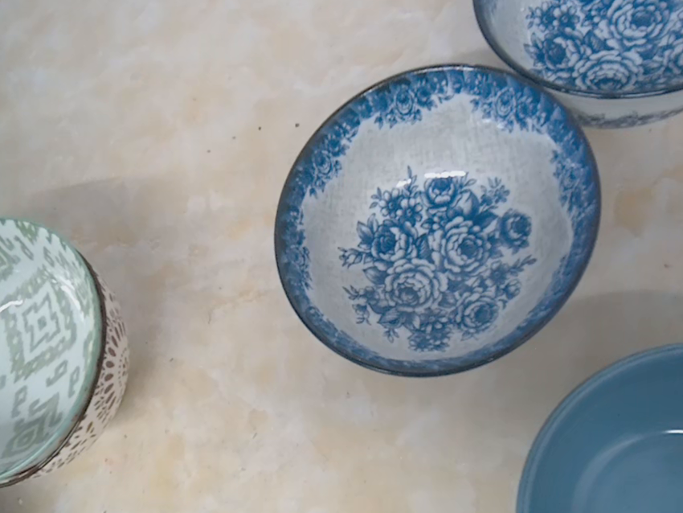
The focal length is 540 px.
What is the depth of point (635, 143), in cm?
24.0
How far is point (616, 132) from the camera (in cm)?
24.4
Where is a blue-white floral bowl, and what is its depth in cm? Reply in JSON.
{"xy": [439, 195], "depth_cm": 25.7}
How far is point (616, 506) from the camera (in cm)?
19.9
